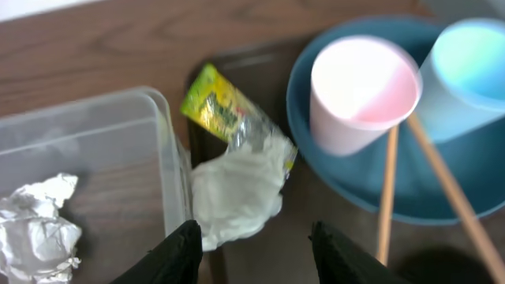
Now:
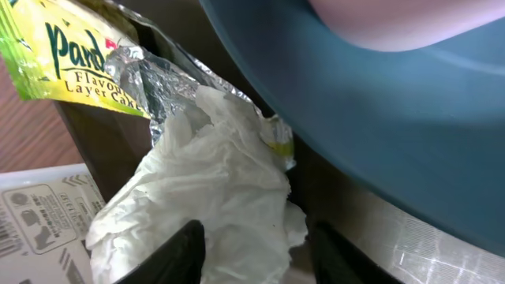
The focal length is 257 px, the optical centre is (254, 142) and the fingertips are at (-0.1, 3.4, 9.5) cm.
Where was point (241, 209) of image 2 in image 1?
[262, 187]
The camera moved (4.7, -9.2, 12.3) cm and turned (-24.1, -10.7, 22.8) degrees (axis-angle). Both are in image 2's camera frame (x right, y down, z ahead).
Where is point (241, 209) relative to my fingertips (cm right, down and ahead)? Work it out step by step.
Same point in image 1: (262, 187)
Lens distortion: small
Corrected for the turn = (262, 187) rotated by (24.1, 10.7, -22.8) degrees = (307, 62)
Shift in y = 62 - 209 = -147 px
Pixels from centre = 62 - 142 = -80 px
Depth = (focal length * move down - pixels from centre * move ahead) / shift = (257 * (-9.2) - (-80) * 12.3) / (-147) = (-2364.4 - (-984)) / (-147) = -1380.4 / (-147) = 9.4 cm
Right of the camera = (x - centre x) * depth / focal length = (241 - 254) * 9.4 / 257 = -0.5 cm
Down from the camera = (y - centre y) * depth / focal length = (209 - 142) * 9.4 / 257 = 2.5 cm
Offset = (right, down, depth) - fingertips = (-0.5, 2.5, 9.4) - (-0.1, 3.4, 9.5) = (-0.4, -0.9, -0.1) cm
Between the fingers? yes
